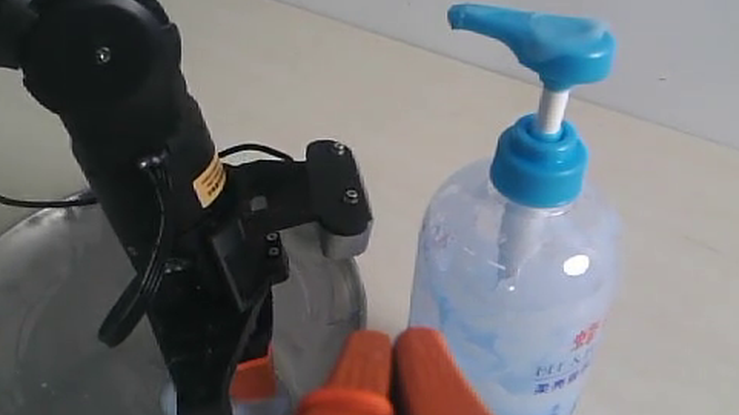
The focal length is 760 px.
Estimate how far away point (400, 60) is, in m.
0.745
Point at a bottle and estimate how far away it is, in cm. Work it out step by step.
Location: (516, 262)
Endpoints: (424, 218), (619, 243)
Apparent size = sqrt((619 - 424)^2 + (243 - 218)^2) = 197 px
True size ≈ 8.1 cm
Depth = focal length * true size / apparent size = 760 * 8.1 / 197 = 31.2 cm
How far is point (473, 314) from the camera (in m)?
0.308
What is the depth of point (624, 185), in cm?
61.7
